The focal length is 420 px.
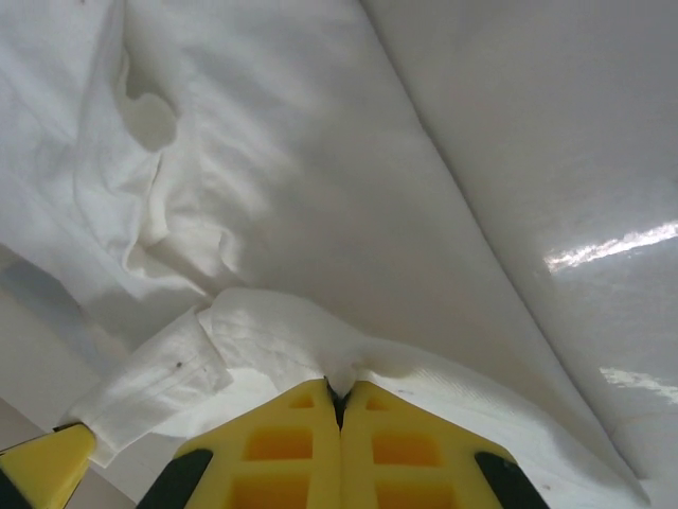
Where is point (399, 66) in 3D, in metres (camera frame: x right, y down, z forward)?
(0.017, -0.052, 0.114)

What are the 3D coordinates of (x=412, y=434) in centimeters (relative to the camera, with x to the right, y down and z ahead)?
(1.3, 3.0, 7.0)

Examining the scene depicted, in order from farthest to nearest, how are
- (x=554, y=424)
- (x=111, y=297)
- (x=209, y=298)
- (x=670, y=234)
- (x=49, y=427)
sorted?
(x=49, y=427)
(x=111, y=297)
(x=209, y=298)
(x=554, y=424)
(x=670, y=234)

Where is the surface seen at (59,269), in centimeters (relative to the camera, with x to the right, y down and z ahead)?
(-16.5, 0.9, 24.5)

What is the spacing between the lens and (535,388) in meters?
0.158

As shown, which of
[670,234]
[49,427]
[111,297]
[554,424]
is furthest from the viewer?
[49,427]

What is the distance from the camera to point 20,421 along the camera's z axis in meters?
0.606

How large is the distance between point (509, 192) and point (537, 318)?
0.167 ft

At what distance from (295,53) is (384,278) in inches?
3.24

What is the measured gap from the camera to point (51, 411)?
49.9 centimetres

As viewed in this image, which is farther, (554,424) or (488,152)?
(554,424)

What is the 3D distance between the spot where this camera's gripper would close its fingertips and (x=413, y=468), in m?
0.037

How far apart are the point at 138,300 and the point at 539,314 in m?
0.201

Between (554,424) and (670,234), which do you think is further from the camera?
(554,424)

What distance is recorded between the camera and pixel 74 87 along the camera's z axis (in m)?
0.145

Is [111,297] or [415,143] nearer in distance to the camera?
[415,143]

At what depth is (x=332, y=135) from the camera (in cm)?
13.4

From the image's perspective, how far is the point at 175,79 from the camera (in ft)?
0.454

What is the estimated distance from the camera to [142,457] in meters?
0.463

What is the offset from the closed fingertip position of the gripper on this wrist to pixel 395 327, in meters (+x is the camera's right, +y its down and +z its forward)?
(0.022, -0.005, 0.073)

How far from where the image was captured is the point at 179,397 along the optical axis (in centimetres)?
21.2

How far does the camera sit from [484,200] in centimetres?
12.8

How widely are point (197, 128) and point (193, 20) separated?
33 millimetres

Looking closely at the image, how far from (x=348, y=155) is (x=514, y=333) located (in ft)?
0.286

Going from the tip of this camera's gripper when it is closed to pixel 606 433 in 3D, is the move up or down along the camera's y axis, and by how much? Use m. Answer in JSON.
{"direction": "down", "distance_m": 0.039}

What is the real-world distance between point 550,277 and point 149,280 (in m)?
0.175

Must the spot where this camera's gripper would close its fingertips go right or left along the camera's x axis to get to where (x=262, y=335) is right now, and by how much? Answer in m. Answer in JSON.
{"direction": "left", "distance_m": 0.032}
